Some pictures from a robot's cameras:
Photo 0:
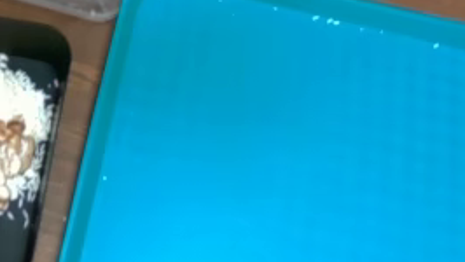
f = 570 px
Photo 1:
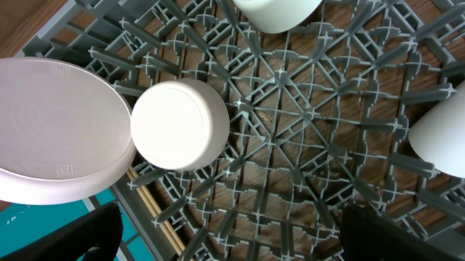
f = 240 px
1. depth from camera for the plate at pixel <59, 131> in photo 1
~247mm.
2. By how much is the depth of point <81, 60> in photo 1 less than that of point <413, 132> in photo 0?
136mm.
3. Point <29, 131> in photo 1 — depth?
~229mm.
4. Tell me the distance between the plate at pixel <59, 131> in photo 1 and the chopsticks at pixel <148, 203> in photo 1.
~156mm.
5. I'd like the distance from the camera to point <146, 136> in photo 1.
~266mm.
